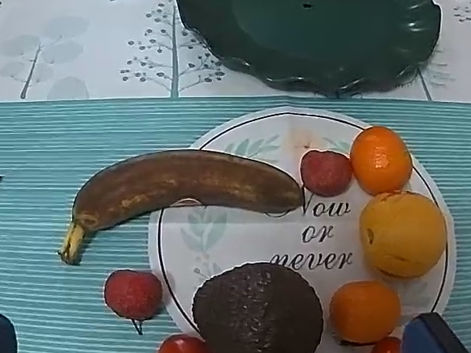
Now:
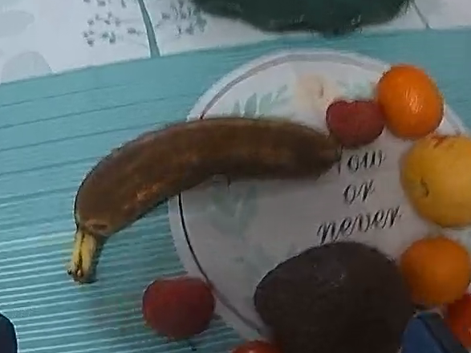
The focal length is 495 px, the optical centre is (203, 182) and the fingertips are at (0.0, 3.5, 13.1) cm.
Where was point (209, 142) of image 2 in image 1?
[187, 168]
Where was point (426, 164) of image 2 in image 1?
[374, 214]
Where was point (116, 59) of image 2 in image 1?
[142, 95]
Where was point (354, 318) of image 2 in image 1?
[269, 334]
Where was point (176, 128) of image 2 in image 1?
[164, 154]
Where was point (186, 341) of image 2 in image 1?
[135, 325]
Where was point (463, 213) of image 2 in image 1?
[403, 265]
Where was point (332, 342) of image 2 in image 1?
[246, 350]
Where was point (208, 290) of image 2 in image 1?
[162, 288]
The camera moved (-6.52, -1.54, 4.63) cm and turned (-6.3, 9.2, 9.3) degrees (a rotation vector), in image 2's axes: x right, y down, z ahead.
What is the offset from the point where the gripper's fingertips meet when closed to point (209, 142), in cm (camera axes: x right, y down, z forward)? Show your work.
Match in image 1: (187, 168)
Lens distortion: small
Corrected for the turn = (187, 168) rotated by (6.3, -9.2, -9.3) degrees = (99, 122)
Parallax in x = 99 − 209 = -110 px
Pixels from centre = 99 − 203 = -104 px
Depth = (focal length × move right − pixels from centre × move ahead) / parallax = (495 × (-6.52) − (-104) × 4.63) / (-110) = (-3227.4 − (-481.52)) / (-110) = -2745.88 / (-110) = 25.0 cm
Right of the camera = (x − centre x) × depth / focal length = (209 − 203) × 25.0 / 495 = 0.3 cm
Down from the camera = (y − centre y) × depth / focal length = (142 − 182) × 25.0 / 495 = -2.0 cm
Offset = (right, down, depth) − fingertips = (0.3, -2.0, 25.0) − (0.0, 3.5, 13.1) = (0.3, -5.5, 11.9) cm
Would the fingertips close on that exact spot? no
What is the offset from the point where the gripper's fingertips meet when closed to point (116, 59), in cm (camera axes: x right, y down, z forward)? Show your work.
Match in image 1: (142, 95)
Lens distortion: small
Corrected for the turn = (142, 95) rotated by (6.3, -9.2, -9.3) degrees = (38, 52)
Parallax in x = 38 − 116 = -78 px
Pixels from centre = 38 − 203 = -165 px
Depth = (focal length × move right − pixels from centre × move ahead) / parallax = (495 × (-6.52) − (-165) × 4.63) / (-78) = (-3227.4 − (-763.95)) / (-78) = -2463.45 / (-78) = 31.6 cm
Right of the camera ≈ -5.7 cm
Down from the camera ≈ -8.1 cm
Offset = (right, down, depth) − fingertips = (-5.7, -8.1, 31.6) − (0.0, 3.5, 13.1) = (-5.7, -11.6, 18.5) cm
Would the fingertips close on that exact spot? no
